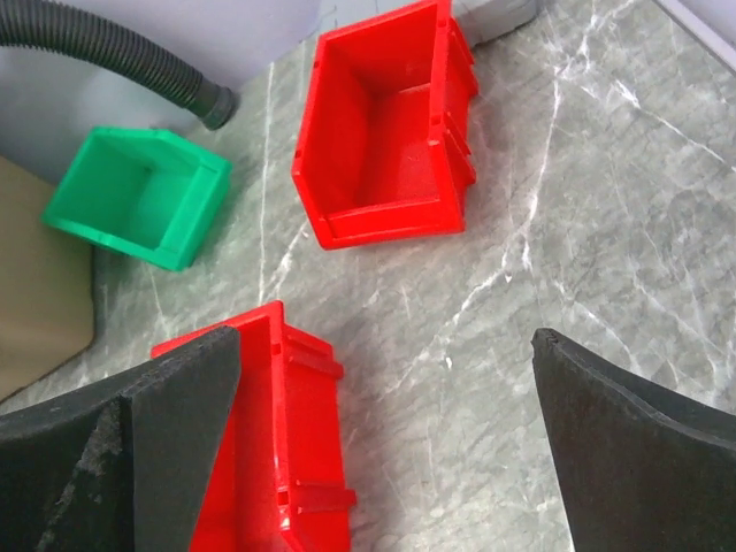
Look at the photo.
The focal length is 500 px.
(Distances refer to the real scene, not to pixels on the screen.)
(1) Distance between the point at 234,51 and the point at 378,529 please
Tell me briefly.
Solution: The distance is about 51.7 cm.
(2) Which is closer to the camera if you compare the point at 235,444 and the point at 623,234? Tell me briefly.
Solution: The point at 623,234 is closer to the camera.
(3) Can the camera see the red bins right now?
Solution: yes
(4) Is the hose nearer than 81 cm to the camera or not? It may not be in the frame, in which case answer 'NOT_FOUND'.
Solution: yes
